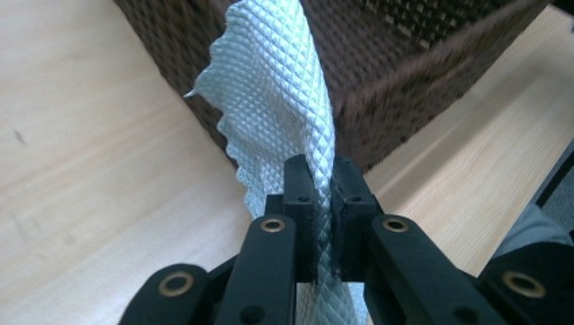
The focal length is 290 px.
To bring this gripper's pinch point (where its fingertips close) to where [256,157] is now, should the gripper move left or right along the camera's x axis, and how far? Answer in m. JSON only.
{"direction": "left", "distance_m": 0.027}

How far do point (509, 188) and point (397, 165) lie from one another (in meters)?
0.10

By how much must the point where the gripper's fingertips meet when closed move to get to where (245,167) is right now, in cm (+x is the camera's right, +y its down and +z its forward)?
(-3.4, -0.5, 5.9)

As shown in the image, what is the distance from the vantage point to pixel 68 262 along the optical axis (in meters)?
0.18

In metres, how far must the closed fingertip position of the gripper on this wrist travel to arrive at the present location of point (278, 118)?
0.03

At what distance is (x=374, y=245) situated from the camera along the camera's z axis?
2.73 inches

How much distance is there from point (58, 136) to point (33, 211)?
0.208 ft

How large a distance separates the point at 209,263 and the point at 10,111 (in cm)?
20.6

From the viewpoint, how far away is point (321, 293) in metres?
0.09

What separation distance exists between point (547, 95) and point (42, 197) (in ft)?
1.58

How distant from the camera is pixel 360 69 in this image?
29.8 centimetres

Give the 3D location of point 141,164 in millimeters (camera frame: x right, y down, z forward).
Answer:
(-112, 1, 224)

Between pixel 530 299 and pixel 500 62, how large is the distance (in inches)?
15.02

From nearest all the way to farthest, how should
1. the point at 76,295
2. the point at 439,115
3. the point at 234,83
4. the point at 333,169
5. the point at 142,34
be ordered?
the point at 333,169
the point at 234,83
the point at 76,295
the point at 142,34
the point at 439,115

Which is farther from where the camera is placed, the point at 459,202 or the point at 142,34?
the point at 142,34

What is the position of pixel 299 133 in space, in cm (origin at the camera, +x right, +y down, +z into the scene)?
(0.4, -1.0, 10.2)

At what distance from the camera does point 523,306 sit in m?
0.05

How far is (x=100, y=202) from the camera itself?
206 mm

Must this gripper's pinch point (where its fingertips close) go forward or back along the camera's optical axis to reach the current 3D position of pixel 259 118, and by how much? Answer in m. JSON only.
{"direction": "forward", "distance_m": 0.023}

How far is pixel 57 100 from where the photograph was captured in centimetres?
24.5

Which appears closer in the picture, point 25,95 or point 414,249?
point 414,249

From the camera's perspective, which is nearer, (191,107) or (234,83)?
(234,83)

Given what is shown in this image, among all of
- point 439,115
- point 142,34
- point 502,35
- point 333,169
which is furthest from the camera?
point 439,115

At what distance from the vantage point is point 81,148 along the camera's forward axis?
225 mm

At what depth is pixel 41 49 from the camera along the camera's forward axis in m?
0.27

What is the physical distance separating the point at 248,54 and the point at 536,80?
37.6cm

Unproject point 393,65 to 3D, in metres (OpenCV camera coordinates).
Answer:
(0.111, -0.102, 0.308)
